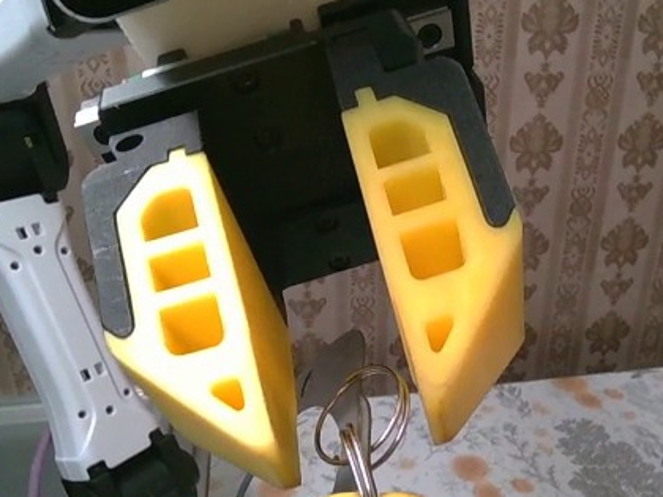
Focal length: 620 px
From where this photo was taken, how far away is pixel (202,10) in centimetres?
Maybe 14.3 centimeters.
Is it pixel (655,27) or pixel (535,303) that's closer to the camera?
The nearer one is pixel (655,27).
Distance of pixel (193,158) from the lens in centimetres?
That's 13.0 centimeters.
